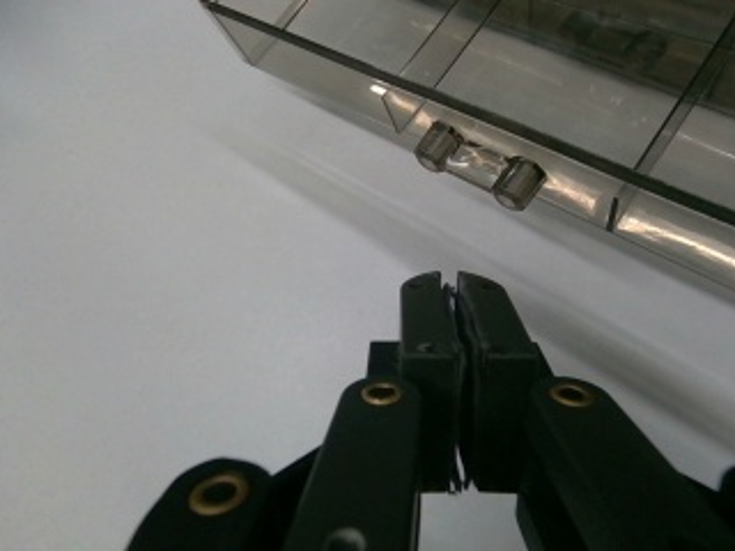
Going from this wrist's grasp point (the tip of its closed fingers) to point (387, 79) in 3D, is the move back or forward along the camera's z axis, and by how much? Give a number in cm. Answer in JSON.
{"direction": "forward", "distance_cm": 2.3}

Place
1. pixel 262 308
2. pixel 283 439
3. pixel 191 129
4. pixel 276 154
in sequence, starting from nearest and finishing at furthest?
1. pixel 283 439
2. pixel 262 308
3. pixel 276 154
4. pixel 191 129

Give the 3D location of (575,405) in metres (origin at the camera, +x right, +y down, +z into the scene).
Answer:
(0.028, 0.017, 0.065)

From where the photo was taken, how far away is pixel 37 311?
0.210 meters

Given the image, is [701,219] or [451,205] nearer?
[701,219]

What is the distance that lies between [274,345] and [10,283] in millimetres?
132

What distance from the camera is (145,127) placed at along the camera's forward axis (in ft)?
0.793

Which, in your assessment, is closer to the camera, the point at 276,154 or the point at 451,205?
the point at 451,205

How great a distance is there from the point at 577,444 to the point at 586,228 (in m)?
0.116

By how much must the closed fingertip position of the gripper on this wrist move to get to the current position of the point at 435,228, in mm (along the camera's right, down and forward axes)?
(8, -23, 63)

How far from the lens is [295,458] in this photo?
153 millimetres

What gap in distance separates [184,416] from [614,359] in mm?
138

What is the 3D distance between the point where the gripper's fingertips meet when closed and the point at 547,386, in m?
0.045

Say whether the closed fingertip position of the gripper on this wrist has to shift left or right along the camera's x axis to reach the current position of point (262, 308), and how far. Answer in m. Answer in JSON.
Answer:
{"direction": "left", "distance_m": 0.052}

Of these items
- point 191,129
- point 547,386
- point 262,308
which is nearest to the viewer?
point 547,386

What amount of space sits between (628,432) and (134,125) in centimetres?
25.1

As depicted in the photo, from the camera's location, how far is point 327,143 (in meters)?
0.205

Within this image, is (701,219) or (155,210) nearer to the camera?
(701,219)

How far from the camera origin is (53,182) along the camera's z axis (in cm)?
24.3

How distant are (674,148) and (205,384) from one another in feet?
0.583

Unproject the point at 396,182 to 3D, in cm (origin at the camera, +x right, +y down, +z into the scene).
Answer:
(1.1, -3.5, 18.8)

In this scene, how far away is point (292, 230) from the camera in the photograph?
191 mm

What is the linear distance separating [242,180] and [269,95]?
4.6 centimetres

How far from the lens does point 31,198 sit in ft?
0.794

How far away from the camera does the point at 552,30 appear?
0.604 ft

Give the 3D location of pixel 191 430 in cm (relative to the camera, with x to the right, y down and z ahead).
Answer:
(-5.8, 5.1, 16.8)

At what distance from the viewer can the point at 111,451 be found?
173 millimetres
